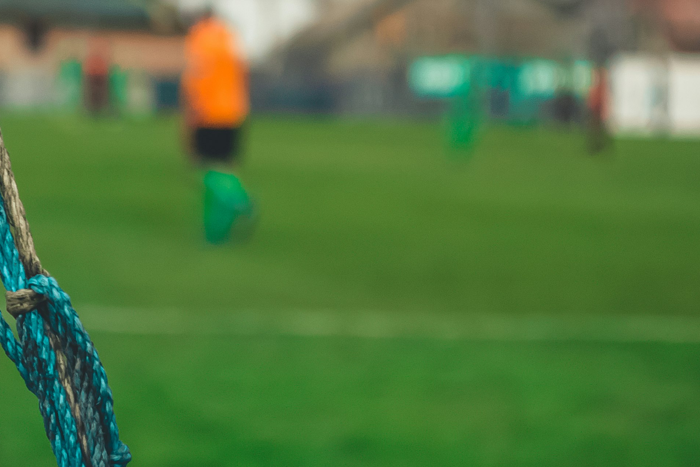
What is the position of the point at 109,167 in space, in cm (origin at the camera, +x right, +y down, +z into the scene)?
(-270, -73, 1391)

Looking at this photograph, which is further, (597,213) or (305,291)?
(597,213)

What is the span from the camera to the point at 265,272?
23.3 feet

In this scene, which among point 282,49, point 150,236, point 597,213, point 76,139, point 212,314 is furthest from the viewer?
point 282,49

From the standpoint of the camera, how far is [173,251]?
25.4 feet

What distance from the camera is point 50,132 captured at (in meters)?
21.6

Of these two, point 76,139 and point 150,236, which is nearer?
point 150,236

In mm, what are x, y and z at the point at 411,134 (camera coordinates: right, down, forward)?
(1235, -2010, 25739)

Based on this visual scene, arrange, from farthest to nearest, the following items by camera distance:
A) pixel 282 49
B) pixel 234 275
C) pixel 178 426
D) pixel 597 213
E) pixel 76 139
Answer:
1. pixel 282 49
2. pixel 76 139
3. pixel 597 213
4. pixel 234 275
5. pixel 178 426

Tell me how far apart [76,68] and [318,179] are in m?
20.0

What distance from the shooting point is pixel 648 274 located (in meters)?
7.66

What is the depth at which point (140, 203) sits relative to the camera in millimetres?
10319

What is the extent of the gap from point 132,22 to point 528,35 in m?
14.0

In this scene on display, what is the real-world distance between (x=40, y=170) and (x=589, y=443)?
1007 centimetres

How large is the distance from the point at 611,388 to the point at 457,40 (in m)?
40.1

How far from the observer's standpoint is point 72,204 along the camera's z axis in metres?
10.0

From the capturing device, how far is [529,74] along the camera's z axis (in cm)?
3861

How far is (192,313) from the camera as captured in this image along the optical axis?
576cm

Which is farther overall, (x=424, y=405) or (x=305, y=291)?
(x=305, y=291)

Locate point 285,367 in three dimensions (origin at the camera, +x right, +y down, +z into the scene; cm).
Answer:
(-25, 50, 481)

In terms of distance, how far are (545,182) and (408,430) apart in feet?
33.2

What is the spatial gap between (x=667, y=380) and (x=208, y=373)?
67.4 inches

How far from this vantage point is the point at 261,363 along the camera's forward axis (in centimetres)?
486
